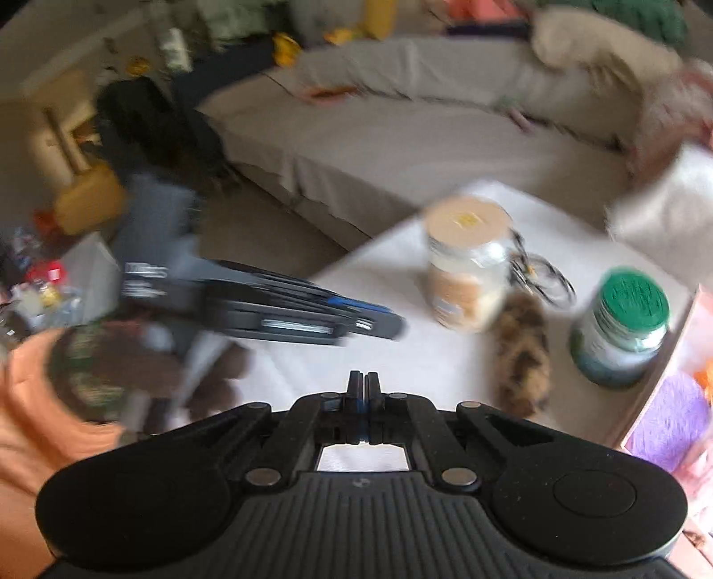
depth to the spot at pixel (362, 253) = 40.6 cm
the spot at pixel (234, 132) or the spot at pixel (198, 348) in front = the spot at pixel (198, 348)
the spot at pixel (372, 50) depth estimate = 122.3 cm
